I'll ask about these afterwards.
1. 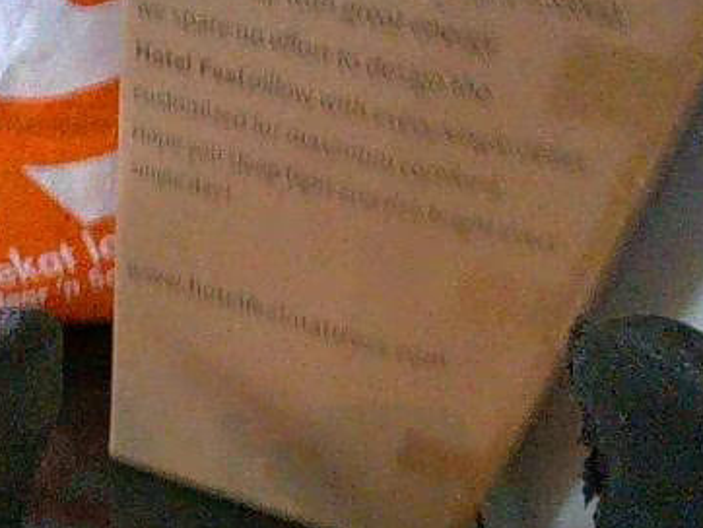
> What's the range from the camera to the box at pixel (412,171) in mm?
Approximately 242 mm
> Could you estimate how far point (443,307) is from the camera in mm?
Approximately 269 mm
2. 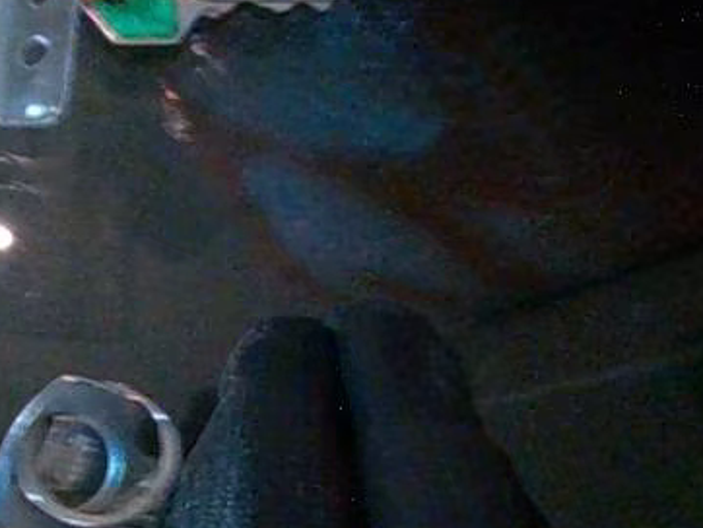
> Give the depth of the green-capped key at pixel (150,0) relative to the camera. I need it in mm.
Approximately 136 mm
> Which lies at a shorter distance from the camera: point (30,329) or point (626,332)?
Point (30,329)
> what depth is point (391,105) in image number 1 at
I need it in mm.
Approximately 231 mm
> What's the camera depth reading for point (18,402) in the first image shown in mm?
Approximately 82 mm
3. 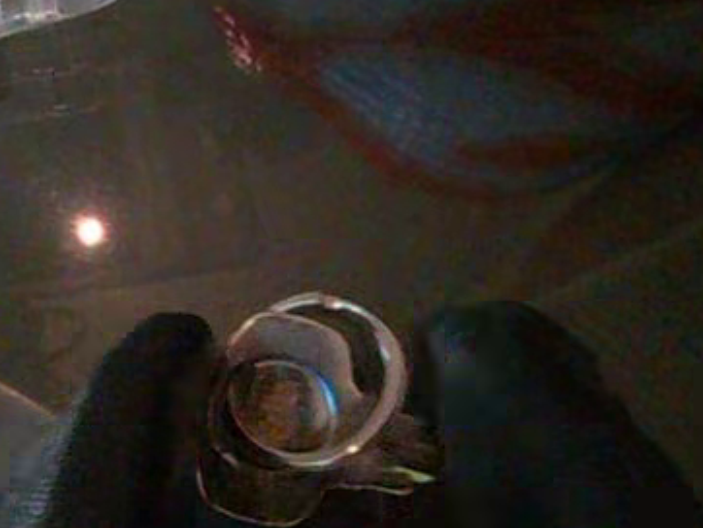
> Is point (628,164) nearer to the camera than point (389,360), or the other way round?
Point (389,360)
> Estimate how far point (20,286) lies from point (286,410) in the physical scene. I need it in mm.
Approximately 46 mm
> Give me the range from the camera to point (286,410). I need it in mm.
Approximately 104 mm
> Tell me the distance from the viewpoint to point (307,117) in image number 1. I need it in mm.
Approximately 239 mm
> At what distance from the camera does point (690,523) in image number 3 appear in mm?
Approximately 67 mm
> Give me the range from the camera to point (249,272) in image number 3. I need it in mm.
Approximately 116 mm
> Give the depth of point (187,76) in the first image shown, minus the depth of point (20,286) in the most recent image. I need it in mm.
126 mm
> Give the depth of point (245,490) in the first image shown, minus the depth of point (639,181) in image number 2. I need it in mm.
204 mm
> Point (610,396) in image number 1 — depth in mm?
Approximately 95 mm
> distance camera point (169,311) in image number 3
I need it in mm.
Approximately 114 mm
